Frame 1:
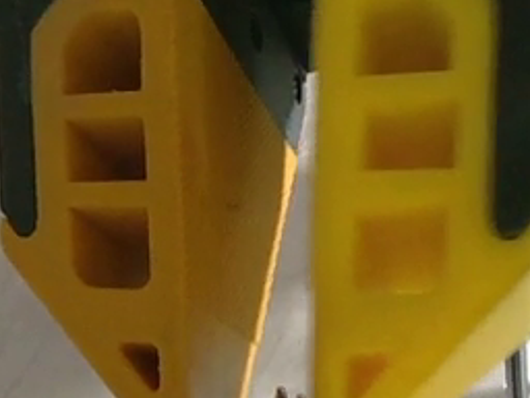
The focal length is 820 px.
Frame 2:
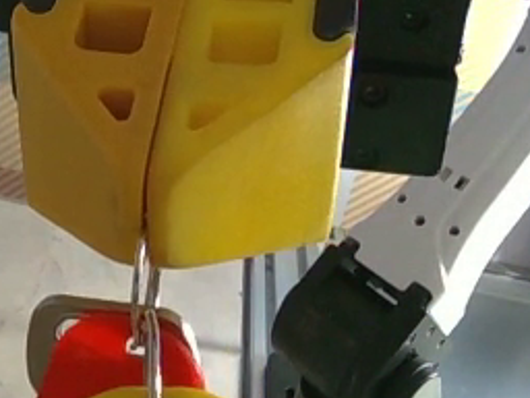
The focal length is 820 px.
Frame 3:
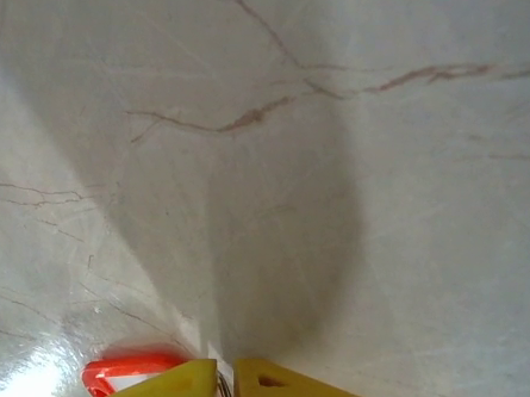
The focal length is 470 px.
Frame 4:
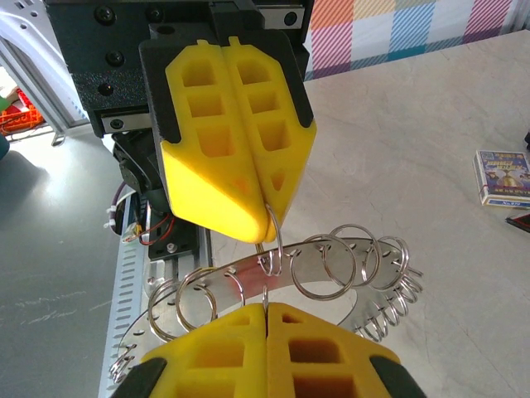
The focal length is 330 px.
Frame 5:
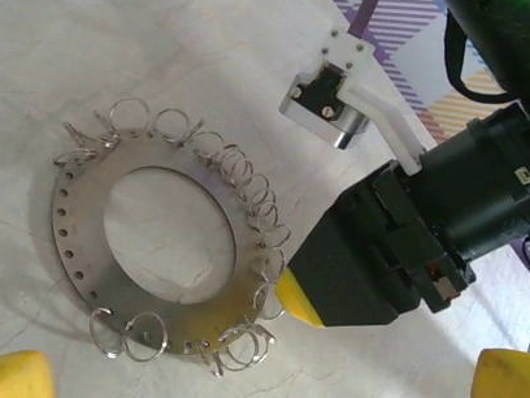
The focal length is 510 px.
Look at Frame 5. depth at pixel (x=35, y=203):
24.9 centimetres
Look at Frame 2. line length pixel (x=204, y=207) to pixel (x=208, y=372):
50.2 centimetres
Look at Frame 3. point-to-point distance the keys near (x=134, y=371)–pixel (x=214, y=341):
3.0 centimetres
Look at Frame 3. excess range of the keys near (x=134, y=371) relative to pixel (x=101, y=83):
3.4 centimetres
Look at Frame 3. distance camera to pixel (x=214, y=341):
9.3 centimetres
